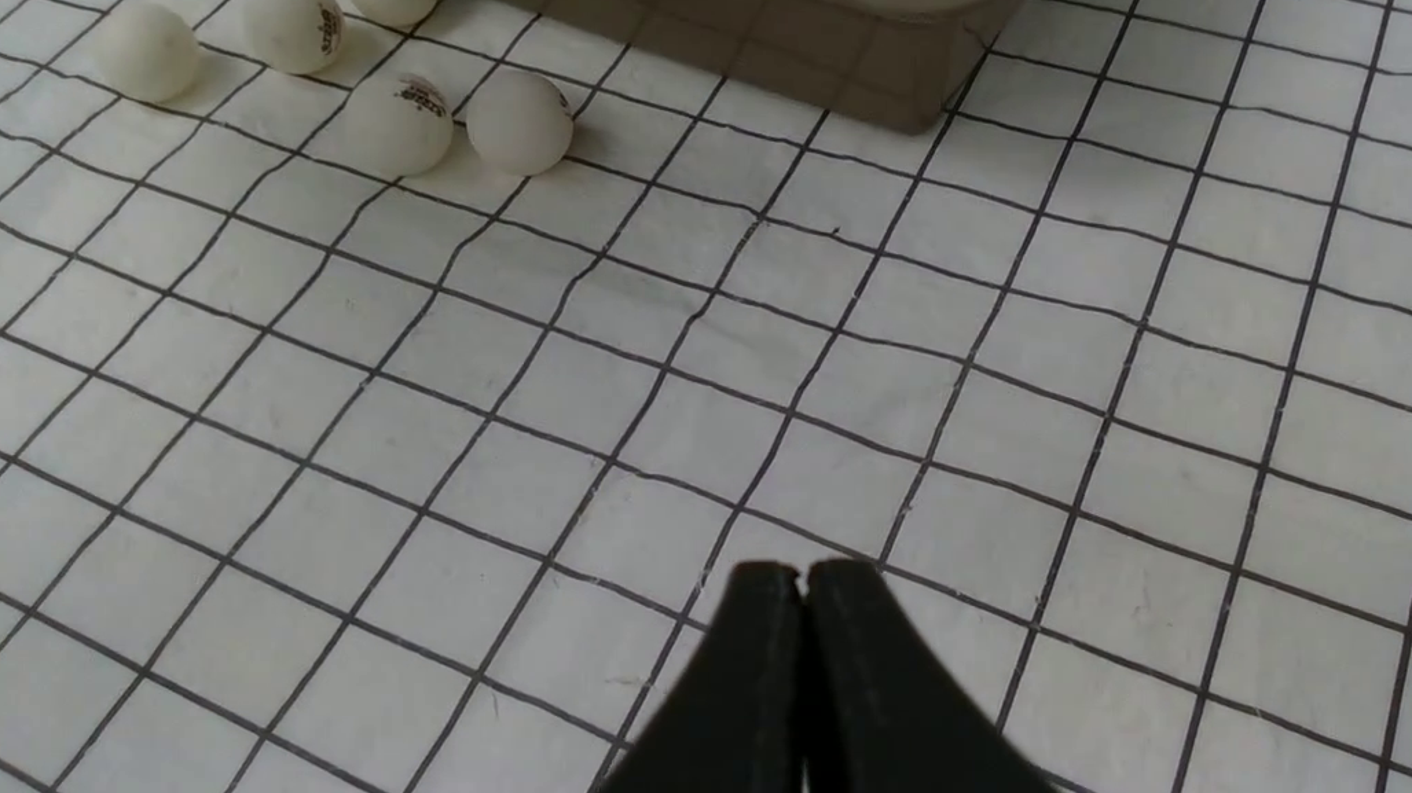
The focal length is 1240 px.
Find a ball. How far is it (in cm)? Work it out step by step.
Position in the image: (289, 8)
Edge pixels: (244, 24), (343, 24)
Span in pixels = 343 - 244 = 99 px
Real span ≈ 4.0 cm
Depth = focal length × real span / span in pixels = 1240 × 4.0 / 99 = 50.1 cm
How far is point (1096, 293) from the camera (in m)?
0.445
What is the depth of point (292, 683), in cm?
38.1
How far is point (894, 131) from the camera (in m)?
0.506
